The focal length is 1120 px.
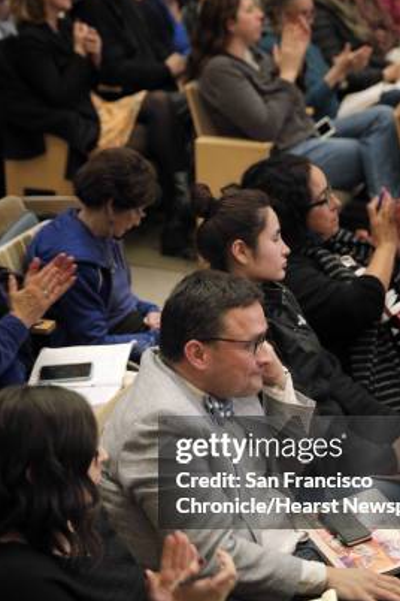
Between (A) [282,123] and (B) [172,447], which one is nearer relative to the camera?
(B) [172,447]

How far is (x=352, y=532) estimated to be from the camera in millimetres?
2315

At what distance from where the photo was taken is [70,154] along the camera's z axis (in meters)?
4.84

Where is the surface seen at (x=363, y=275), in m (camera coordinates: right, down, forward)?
(0.46, -0.07, 3.16)

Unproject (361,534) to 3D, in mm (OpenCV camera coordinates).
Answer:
(337, 487, 2314)

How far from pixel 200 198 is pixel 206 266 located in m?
0.31

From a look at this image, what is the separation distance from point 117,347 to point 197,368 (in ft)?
2.55

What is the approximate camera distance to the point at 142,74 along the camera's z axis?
5.24 metres

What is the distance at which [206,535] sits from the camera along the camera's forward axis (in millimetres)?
2065

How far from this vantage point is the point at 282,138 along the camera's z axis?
4622mm

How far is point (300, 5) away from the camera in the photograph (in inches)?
199

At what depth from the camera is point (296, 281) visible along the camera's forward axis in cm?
308

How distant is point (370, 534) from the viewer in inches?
91.7

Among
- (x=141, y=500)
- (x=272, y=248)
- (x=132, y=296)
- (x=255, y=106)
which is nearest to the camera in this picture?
(x=141, y=500)

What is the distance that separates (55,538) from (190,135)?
3572 millimetres

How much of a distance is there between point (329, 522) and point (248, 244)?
78cm

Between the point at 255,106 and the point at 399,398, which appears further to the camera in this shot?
the point at 255,106

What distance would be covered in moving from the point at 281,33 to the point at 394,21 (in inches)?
74.2

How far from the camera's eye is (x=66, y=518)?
5.70ft

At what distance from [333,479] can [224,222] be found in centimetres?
70

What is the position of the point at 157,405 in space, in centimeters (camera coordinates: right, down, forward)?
(-8, 20, 211)

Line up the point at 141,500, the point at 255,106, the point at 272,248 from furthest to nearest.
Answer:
the point at 255,106 → the point at 272,248 → the point at 141,500

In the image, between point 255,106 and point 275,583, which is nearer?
point 275,583
